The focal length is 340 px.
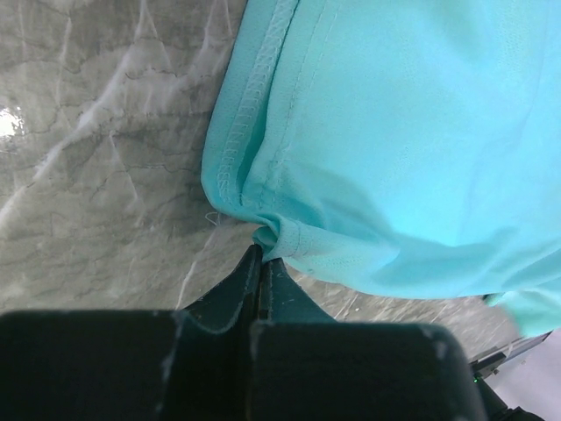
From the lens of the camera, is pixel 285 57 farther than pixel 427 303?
No

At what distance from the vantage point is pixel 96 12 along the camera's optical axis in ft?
0.311

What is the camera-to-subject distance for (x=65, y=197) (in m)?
0.120

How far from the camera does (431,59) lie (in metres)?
0.153

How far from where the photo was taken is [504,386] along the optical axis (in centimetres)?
81.8

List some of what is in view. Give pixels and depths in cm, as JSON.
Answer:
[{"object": "bunched teal cloth", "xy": [394, 132], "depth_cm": 17.0}]

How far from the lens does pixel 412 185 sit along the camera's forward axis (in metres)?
0.198

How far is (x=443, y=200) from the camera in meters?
0.217

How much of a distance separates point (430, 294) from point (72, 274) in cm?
23.6

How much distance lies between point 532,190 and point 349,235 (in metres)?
0.178

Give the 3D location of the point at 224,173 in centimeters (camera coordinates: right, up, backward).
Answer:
(-2.2, 1.6, -14.0)

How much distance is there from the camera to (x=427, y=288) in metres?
0.252

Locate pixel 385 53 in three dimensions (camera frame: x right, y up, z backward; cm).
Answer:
(4.4, 6.7, -14.2)

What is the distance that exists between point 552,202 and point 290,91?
27.9 cm

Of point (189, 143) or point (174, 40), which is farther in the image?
point (189, 143)

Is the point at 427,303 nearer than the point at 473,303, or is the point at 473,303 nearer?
the point at 427,303

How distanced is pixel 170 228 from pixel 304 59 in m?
0.088

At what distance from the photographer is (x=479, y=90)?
0.174 meters
